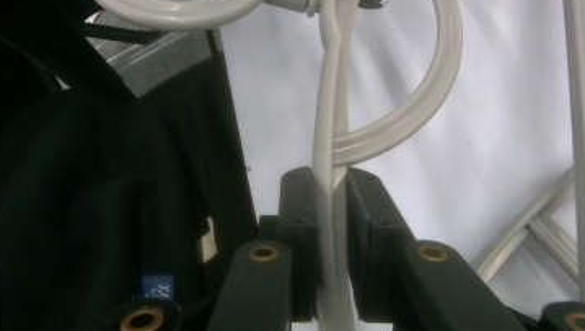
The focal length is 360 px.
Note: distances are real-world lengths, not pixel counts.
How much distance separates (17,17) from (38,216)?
0.714 feet

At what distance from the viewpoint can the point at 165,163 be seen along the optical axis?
271 mm

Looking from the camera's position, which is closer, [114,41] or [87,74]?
[87,74]

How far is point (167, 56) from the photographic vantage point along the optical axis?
1.37m

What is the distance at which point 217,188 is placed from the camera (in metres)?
0.25

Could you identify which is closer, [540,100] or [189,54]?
[540,100]

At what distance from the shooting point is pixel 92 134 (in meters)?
0.29

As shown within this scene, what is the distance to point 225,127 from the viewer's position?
0.27 meters

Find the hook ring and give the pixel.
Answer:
(186, 7)

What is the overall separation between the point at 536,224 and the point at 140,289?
0.700 ft

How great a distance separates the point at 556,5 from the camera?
0.616 ft

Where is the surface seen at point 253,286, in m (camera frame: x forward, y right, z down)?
(0.060, -0.007, 0.021)

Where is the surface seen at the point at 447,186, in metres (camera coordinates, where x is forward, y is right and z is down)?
(0.172, 0.076, 0.010)

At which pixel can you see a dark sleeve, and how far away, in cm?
(46, 220), 23.3 cm

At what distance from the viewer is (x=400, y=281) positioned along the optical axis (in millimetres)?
69

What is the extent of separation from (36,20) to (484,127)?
0.40m

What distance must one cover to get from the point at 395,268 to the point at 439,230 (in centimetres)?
10.5

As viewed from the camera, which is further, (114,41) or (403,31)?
(114,41)

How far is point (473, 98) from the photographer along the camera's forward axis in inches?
7.26
